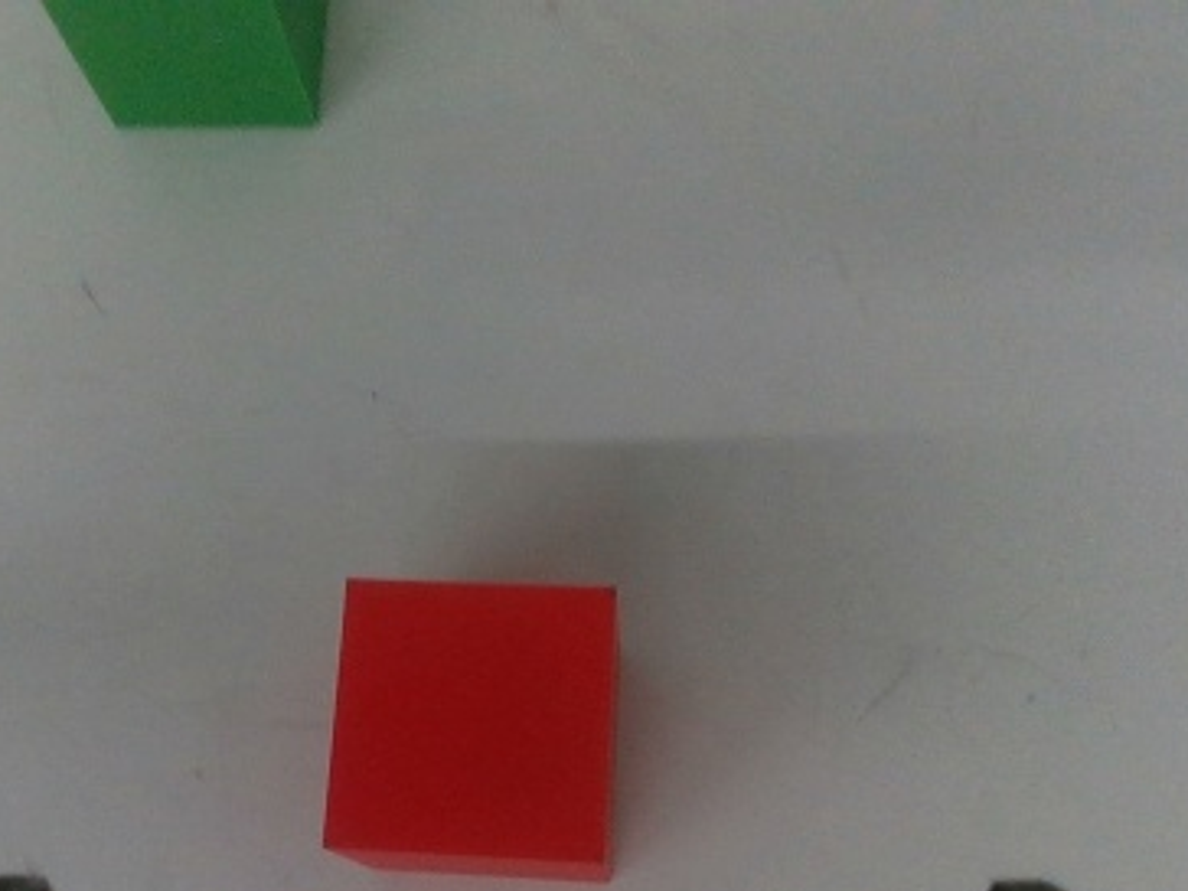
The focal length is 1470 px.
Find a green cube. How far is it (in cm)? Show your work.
Location: (197, 63)
Edges: (79, 63), (321, 63)
Span in the image = 321 - 79 = 242 px
True span ≈ 5.4 cm
Depth = focal length × true span / span in the image = 1470 × 5.4 / 242 = 32.8 cm
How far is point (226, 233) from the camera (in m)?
0.348
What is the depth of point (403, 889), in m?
0.297
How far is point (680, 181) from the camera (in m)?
0.335
